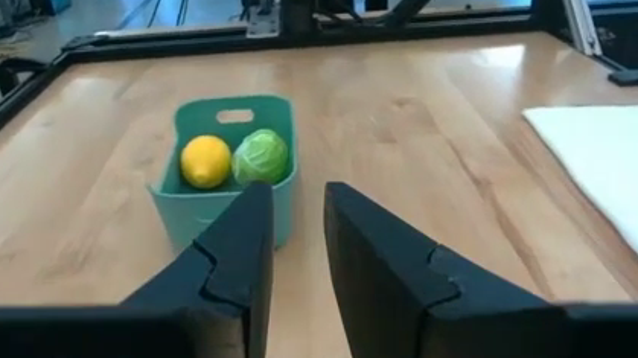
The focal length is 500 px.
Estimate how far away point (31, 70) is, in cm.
69.6
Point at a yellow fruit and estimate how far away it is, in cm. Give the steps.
Pixel: (207, 160)
Opposite edges: (180, 162), (230, 162)
Span in the image = 230 − 180 = 50 px
Real span ≈ 4.0 cm
Distance from the camera = focal length × real span ÷ span in the image = 500 × 4.0 ÷ 50 = 40.0 cm
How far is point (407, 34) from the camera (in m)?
0.734
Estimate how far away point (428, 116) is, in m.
0.510
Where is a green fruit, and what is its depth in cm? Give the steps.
Pixel: (261, 154)
Opposite edges: (231, 158), (289, 155)
Span in the image = √((289 − 231)² + (158 − 155)²) = 58 px
Real span ≈ 4.6 cm
Distance from the camera = focal length × real span ÷ span in the image = 500 × 4.6 ÷ 58 = 39.7 cm
